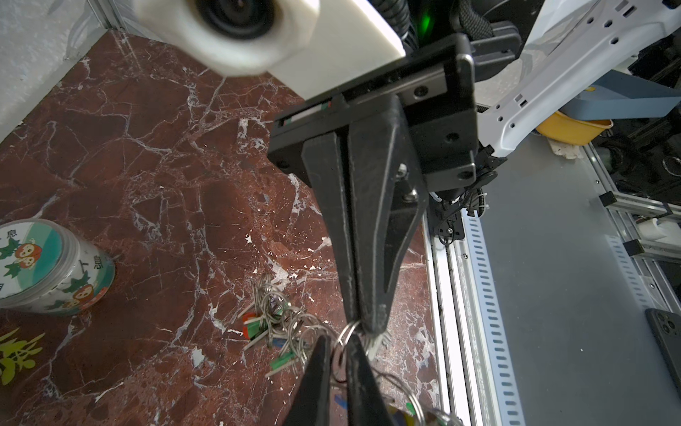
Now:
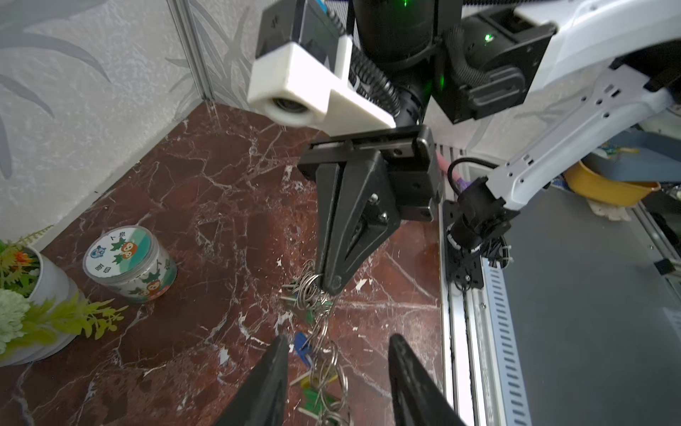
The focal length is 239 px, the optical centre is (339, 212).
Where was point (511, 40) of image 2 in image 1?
moved
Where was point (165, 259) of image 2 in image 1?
[93, 256]
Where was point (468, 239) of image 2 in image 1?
[449, 191]
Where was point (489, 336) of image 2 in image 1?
[472, 284]
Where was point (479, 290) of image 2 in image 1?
[460, 241]
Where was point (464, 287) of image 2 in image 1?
[446, 239]
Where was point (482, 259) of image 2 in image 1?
[461, 209]
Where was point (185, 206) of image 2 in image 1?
[109, 180]
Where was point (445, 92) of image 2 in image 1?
moved
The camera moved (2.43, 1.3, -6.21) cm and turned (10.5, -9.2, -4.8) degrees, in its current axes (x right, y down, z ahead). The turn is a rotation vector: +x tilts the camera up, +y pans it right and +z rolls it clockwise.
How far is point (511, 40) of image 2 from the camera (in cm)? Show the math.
In image 1: it moved, so can't triangulate
Depth by eye ≈ 18.7 cm
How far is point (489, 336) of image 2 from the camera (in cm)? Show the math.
In image 1: (472, 284)
Lens distortion: small, but non-square pixels can throw off triangulation
Depth by eye ≈ 41.6 cm
